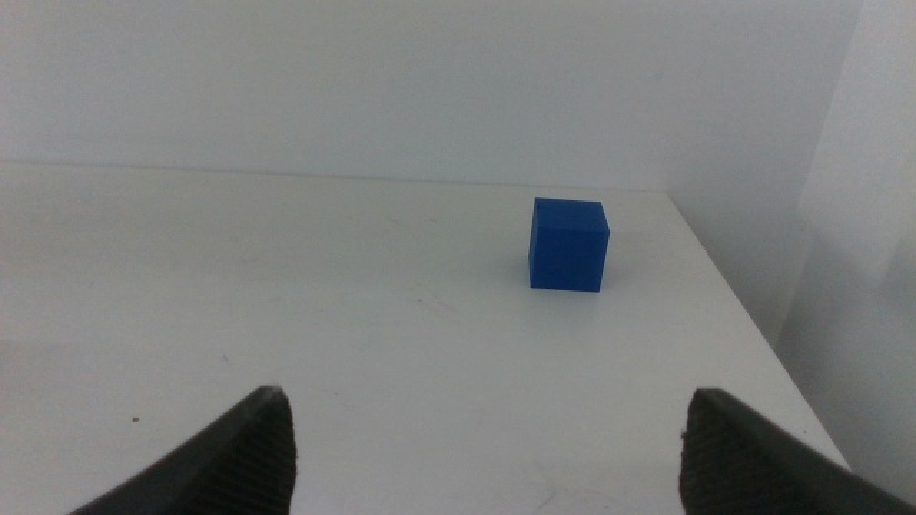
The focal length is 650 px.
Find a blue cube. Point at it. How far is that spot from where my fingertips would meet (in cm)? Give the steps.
Where the fingertips would meet: at (488, 435), depth: about 11.9 cm
Blue cube: at (570, 231), depth: about 44.6 cm
Forward = object depth - fingertip depth = 44.6 - 11.9 = 32.7 cm
Right of the fingertips: about 7.7 cm
Down from the fingertips: about -5.3 cm
Total distance = sqrt(forward^2 + right^2 + down^2) = sqrt(32.7^2 + 7.7^2 + (-5.3)^2) = 34.0 cm
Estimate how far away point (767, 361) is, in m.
0.40
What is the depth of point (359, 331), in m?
0.41
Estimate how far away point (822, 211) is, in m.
0.60
